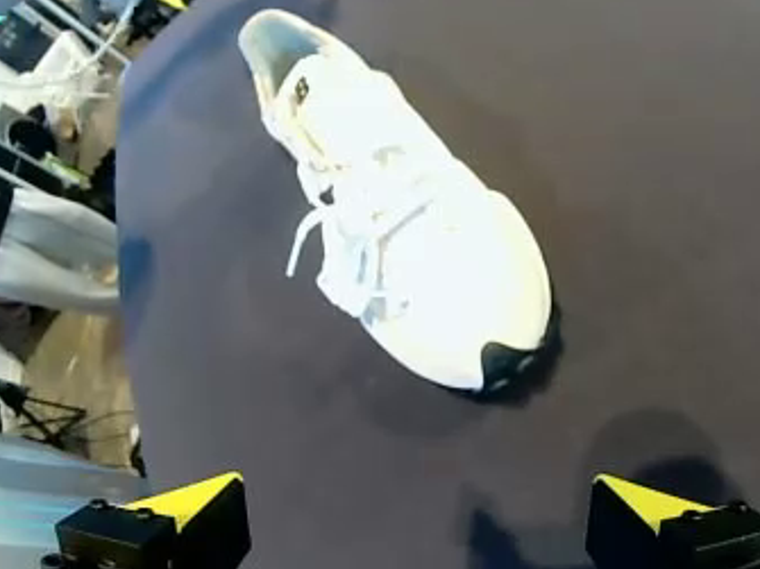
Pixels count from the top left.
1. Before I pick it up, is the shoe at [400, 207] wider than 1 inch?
Yes
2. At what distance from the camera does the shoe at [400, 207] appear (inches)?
8.8 inches
